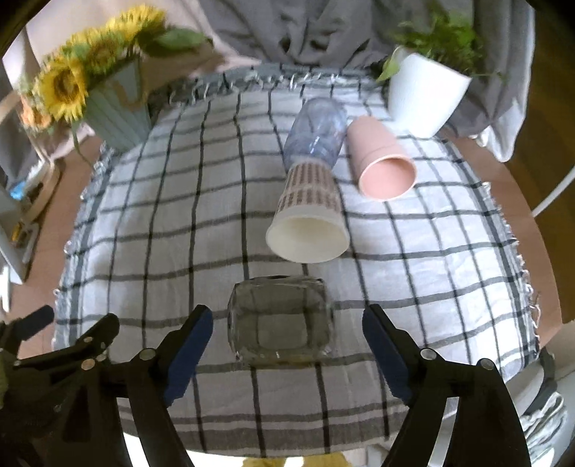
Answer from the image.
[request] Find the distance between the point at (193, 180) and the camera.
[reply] 29.3cm.
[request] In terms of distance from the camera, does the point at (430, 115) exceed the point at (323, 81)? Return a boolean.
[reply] False
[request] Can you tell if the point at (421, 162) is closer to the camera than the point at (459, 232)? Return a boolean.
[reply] False
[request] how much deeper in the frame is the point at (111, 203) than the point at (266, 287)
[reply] 14.3cm.
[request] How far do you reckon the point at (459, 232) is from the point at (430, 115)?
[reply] 20.8cm.
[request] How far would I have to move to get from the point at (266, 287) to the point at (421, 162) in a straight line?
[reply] 32.2cm.
